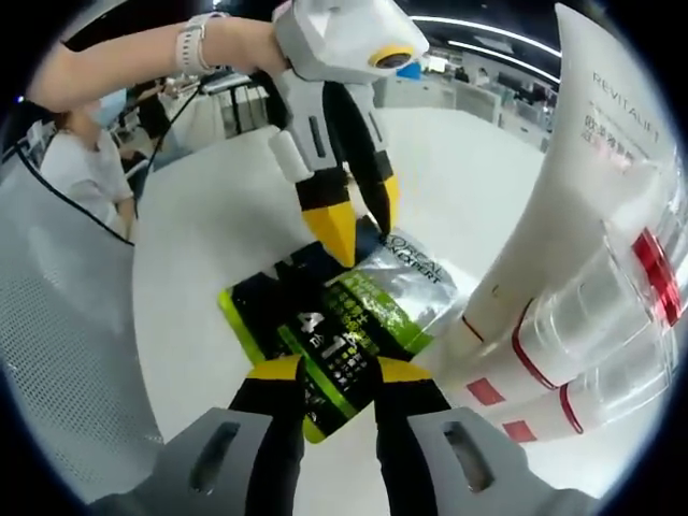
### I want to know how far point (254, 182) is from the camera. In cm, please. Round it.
Approximately 25 centimeters.

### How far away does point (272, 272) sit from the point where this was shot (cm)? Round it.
Approximately 16 centimeters.

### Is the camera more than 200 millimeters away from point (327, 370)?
No.

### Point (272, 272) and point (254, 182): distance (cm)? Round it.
Approximately 15 centimeters.

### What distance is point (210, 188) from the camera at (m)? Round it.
Approximately 0.25 meters.

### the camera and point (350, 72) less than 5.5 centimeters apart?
No.

